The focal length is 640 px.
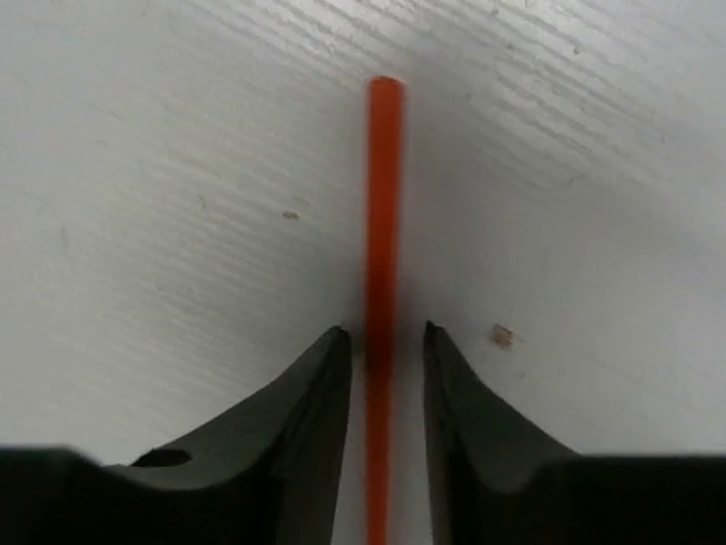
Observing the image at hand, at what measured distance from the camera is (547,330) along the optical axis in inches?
5.77

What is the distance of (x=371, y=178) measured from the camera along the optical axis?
13.9 centimetres

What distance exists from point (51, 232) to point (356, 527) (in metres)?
0.104

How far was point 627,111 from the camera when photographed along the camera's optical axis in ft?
0.428

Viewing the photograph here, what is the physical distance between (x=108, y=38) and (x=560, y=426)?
5.29 inches

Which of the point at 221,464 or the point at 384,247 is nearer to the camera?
the point at 221,464

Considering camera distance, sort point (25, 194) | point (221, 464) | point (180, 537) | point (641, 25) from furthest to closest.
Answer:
point (25, 194)
point (641, 25)
point (221, 464)
point (180, 537)

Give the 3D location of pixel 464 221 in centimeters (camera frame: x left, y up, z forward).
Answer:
(-2.2, 1.1, 14.0)

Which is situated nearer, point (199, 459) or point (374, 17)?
point (199, 459)

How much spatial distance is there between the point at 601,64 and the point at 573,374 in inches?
2.78

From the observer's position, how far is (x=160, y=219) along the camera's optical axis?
0.481ft

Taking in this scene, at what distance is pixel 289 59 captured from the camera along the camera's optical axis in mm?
134

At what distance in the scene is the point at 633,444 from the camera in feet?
0.503

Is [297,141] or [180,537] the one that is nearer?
[180,537]

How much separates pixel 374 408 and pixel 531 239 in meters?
0.056

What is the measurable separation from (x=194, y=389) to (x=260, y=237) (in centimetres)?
4.2

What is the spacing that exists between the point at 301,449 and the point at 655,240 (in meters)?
0.096

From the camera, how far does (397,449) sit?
159 mm

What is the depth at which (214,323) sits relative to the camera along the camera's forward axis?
6.03 inches

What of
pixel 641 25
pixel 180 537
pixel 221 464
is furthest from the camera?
pixel 641 25

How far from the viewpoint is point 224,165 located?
0.142 meters

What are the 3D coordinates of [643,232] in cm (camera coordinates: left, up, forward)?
(-6.3, 0.9, 13.8)

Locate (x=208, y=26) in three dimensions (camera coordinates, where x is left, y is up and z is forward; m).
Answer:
(0.032, 0.050, 0.133)
